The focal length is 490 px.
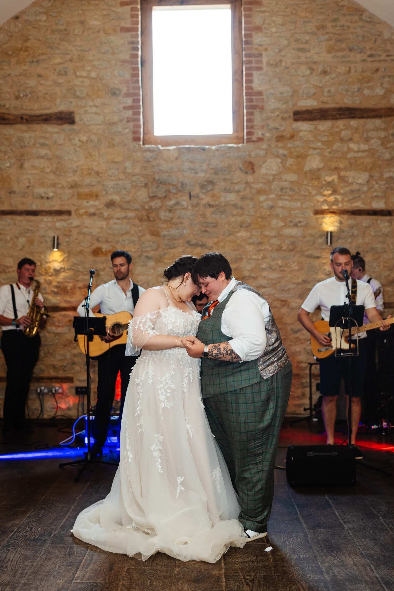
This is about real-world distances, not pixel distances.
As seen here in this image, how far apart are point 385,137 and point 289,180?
4.30ft

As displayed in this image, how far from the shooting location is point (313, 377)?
6.23m

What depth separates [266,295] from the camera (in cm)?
627

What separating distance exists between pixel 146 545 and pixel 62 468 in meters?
1.90

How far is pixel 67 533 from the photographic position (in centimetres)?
304

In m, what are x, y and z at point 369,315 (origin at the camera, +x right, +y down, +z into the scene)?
(1.64, 0.19, 4.67)

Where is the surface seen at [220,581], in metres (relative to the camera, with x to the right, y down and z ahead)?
(0.12, 1.42, 2.45)

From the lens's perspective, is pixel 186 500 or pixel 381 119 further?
pixel 381 119

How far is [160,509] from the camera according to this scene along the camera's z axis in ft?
9.29

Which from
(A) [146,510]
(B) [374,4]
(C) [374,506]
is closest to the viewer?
(A) [146,510]

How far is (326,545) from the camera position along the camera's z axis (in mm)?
2857

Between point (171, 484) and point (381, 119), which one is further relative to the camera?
point (381, 119)

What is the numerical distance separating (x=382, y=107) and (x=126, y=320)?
4.24 m

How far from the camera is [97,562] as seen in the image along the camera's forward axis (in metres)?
2.66

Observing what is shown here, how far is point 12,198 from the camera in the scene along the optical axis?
20.8 ft

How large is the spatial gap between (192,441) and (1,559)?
4.03 ft

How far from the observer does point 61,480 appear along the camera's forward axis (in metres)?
4.05

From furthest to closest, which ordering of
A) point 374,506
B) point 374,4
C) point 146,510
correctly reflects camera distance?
1. point 374,4
2. point 374,506
3. point 146,510

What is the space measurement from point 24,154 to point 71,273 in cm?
165

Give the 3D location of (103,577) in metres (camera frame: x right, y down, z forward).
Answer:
(-0.47, 1.43, 2.51)

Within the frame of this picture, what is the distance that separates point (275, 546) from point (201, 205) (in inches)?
172

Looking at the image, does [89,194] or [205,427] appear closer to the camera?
[205,427]

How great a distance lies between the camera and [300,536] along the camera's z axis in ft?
9.74
